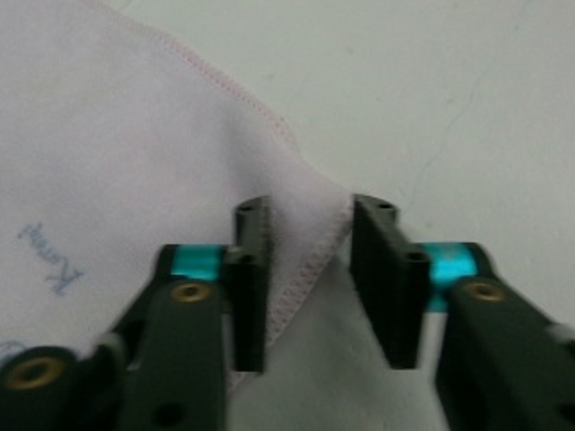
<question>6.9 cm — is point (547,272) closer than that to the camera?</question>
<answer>No.</answer>
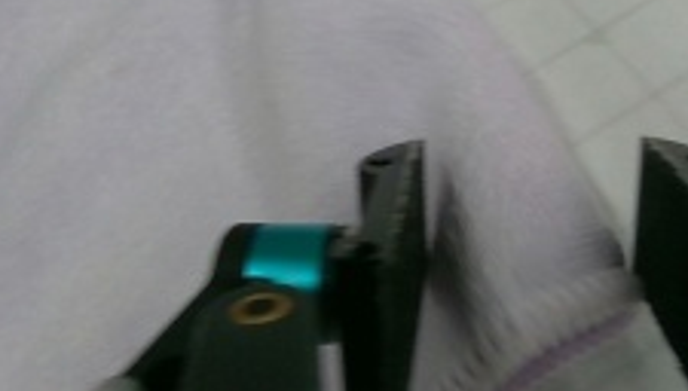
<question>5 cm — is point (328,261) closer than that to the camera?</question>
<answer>No.</answer>
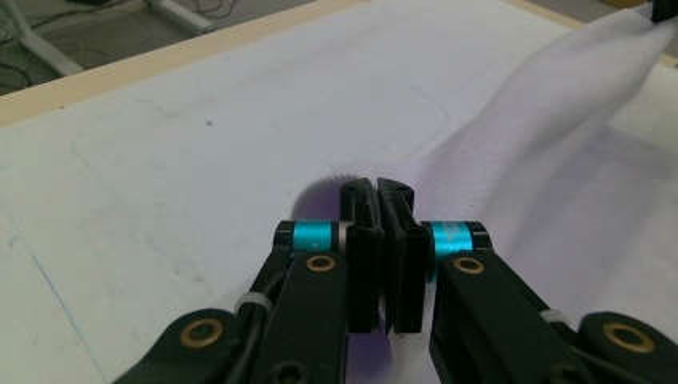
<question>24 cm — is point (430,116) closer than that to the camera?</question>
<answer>No.</answer>
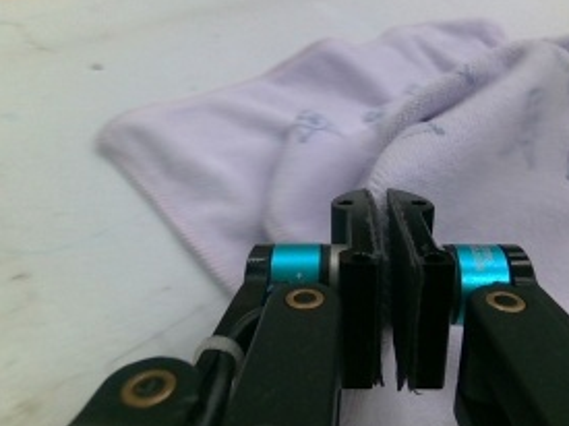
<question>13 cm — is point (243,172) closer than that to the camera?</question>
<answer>No.</answer>
